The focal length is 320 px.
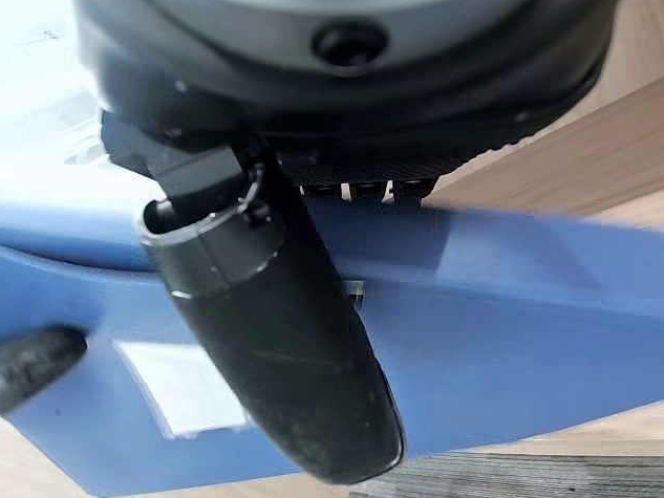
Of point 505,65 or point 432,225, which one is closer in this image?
point 505,65

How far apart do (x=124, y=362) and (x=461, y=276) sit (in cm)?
12.1

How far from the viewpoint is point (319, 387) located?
0.07 m

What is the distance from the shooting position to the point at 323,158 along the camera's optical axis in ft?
0.19

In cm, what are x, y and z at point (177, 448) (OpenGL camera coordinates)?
(-7.4, -9.6, -15.0)

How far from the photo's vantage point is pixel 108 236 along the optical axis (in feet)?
0.28

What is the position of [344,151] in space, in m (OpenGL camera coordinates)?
(0.002, 0.017, -0.056)

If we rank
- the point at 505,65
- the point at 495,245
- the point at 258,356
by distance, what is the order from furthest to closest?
1. the point at 495,245
2. the point at 258,356
3. the point at 505,65

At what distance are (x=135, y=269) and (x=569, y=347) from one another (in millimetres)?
142

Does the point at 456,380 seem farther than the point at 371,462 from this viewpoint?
Yes

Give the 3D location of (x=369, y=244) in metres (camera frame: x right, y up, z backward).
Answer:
(0.011, 0.001, -0.092)

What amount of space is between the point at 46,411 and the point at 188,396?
0.07 meters

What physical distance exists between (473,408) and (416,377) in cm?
3.4

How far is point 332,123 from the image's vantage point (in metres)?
0.05

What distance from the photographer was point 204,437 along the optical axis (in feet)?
0.47

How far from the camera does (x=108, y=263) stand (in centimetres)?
9.2

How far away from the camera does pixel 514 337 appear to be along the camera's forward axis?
10.5 centimetres

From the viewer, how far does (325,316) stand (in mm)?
64

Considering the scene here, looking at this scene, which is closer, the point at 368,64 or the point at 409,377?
the point at 368,64

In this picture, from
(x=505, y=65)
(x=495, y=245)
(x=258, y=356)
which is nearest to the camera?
(x=505, y=65)

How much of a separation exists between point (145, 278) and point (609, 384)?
0.550 ft

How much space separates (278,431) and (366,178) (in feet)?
0.21

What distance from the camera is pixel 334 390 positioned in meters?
0.07
